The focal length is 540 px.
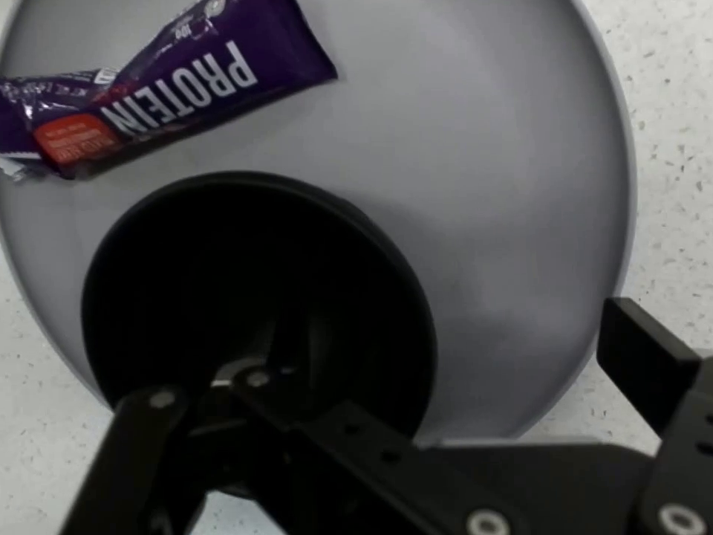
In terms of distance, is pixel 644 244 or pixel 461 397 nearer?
pixel 644 244

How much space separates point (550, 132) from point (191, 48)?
0.13 metres

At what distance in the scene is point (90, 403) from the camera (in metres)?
0.29

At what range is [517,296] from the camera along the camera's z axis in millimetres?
223

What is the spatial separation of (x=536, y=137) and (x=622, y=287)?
0.07 meters

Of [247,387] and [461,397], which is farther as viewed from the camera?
[461,397]

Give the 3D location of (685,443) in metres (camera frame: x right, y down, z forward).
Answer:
(0.051, 0.027, 0.084)

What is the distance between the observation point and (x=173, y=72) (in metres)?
0.19

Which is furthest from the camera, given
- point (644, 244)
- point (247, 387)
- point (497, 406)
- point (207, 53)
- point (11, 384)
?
point (11, 384)

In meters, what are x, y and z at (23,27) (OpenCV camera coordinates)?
(-0.134, -0.097, 0.216)

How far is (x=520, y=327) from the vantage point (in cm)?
22.7

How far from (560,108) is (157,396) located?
165 mm

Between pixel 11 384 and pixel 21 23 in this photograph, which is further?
pixel 11 384

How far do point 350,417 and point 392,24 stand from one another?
0.513ft

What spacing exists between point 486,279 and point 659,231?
0.219 ft

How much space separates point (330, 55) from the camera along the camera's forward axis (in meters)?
0.21

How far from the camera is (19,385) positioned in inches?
11.67

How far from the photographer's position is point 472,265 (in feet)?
0.73

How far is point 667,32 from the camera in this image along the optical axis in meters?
0.18

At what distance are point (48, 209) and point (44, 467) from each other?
161 millimetres

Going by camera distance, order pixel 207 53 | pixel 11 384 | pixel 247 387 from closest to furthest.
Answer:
pixel 247 387
pixel 207 53
pixel 11 384

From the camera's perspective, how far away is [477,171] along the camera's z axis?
0.21 meters

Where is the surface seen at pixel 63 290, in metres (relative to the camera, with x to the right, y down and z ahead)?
(-0.141, 0.011, 0.260)
